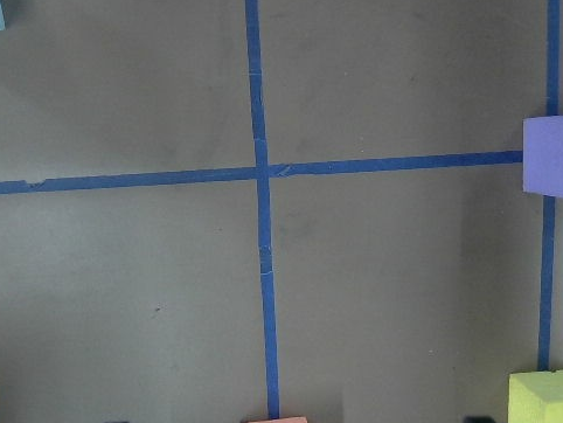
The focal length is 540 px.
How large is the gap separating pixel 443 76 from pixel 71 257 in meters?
0.333

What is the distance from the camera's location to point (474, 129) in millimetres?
450

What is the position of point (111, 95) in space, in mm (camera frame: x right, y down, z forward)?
(-134, -91, 426)

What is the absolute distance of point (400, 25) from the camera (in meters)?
0.436

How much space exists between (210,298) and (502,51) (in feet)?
1.007

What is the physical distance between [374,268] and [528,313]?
14.0 centimetres

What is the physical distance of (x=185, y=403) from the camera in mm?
459

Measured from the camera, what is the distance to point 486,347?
473 mm

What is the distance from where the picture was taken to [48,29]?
0.417 m

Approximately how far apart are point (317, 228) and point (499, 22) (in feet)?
0.705

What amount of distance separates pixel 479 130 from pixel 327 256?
0.159 meters

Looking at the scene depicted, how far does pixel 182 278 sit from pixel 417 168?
21.3 centimetres

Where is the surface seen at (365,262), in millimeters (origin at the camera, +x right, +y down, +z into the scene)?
(70, 43, 456)

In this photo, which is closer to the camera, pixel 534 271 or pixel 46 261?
pixel 46 261

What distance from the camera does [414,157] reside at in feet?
1.474

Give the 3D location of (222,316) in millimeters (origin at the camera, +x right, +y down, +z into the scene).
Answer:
(-50, 88, 453)

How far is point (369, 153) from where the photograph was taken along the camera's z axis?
0.446m

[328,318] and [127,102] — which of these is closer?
[127,102]

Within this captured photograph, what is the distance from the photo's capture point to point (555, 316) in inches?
18.68

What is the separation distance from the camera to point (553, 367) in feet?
1.575

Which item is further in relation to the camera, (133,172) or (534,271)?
(534,271)
